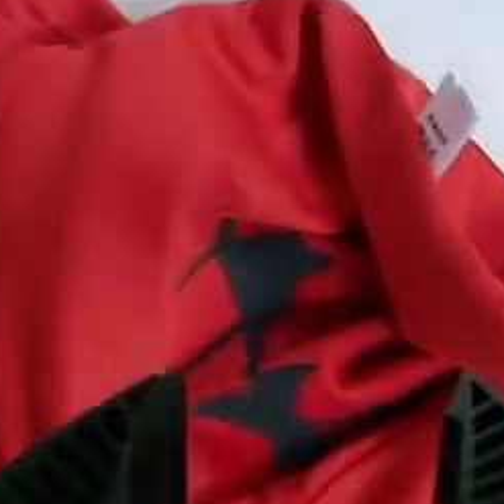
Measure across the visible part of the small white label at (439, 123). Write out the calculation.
Real size ≈ 1.3 cm
Edges: (423, 112), (466, 142)
Apparent size = √((466 − 423)² + (142 − 112)²) = 52 px
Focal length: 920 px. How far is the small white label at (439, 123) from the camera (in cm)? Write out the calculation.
Distance = focal length × real size ÷ apparent size = 920 × 1.3 ÷ 52 = 23.0 cm
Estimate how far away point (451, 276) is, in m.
0.211
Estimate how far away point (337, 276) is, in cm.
23.0
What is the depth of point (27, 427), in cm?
23.1
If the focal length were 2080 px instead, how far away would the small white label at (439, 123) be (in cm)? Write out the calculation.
Distance = focal length × real size ÷ apparent size = 2080 × 1.3 ÷ 52 = 52.0 cm
